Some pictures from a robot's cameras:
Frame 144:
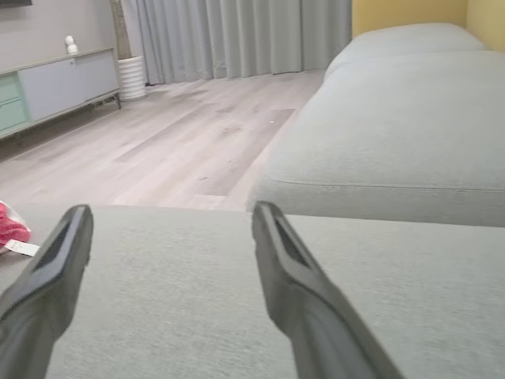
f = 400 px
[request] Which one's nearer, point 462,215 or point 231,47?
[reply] point 462,215
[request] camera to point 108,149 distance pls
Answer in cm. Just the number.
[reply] 212
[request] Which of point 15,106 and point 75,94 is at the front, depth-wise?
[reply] point 15,106
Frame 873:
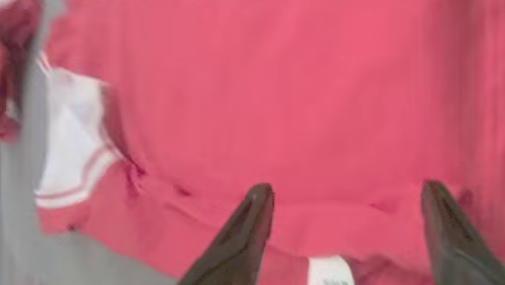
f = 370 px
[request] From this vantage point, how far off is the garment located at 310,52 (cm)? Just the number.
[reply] 19
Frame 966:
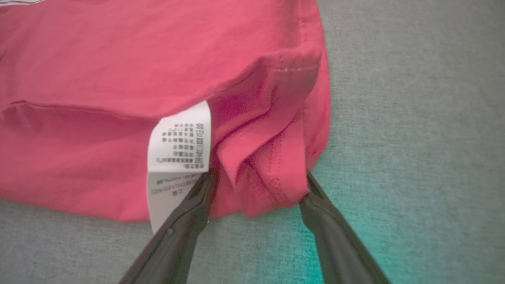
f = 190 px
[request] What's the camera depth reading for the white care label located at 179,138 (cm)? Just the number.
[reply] 9
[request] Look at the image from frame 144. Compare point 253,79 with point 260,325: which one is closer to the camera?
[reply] point 260,325
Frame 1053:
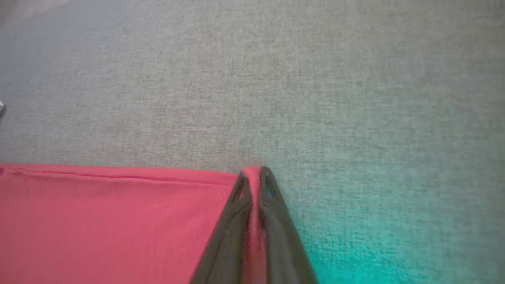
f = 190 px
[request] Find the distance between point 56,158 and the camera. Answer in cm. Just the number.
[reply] 13
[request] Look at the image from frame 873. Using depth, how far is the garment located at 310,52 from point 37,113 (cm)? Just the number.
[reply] 40
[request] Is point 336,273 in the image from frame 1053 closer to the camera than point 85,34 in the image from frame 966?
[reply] yes
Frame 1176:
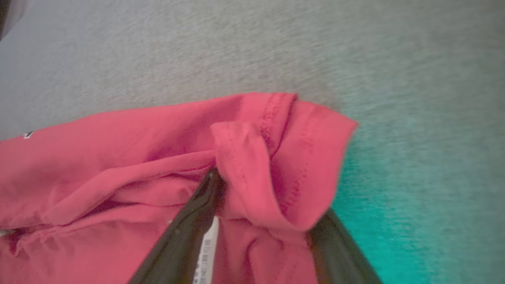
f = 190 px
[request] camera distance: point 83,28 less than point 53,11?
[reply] yes
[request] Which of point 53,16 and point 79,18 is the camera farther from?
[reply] point 53,16
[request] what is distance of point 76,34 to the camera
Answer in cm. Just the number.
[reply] 15
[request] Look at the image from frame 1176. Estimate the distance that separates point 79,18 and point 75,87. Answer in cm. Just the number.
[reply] 6
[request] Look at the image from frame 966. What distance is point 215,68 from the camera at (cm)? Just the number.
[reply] 13
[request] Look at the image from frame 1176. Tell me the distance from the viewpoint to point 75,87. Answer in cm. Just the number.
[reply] 14
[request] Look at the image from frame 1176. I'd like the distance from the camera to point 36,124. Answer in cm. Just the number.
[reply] 16
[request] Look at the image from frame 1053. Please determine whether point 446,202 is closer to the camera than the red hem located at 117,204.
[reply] yes
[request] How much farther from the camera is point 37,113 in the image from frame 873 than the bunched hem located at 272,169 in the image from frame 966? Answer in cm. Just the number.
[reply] 40
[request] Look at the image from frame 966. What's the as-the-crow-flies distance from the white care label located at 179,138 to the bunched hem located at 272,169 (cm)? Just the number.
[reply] 4
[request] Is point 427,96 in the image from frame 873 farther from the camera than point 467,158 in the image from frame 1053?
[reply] yes
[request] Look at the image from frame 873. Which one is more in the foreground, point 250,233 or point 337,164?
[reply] point 250,233
